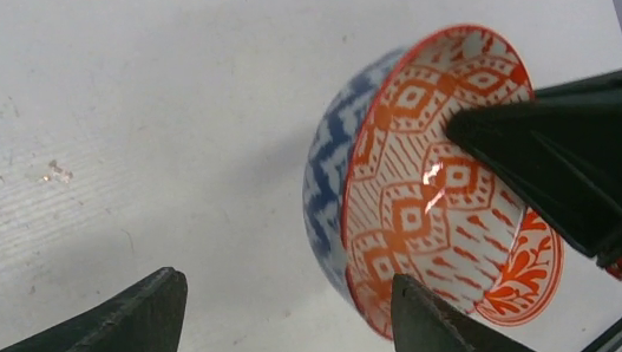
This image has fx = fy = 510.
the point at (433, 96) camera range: 22 centimeters
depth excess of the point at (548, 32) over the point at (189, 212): 17 centimeters
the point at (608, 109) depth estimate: 18 centimeters
